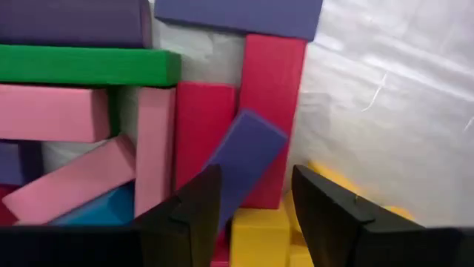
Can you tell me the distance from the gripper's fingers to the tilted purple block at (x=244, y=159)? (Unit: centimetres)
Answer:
About 1.3 centimetres straight-line.
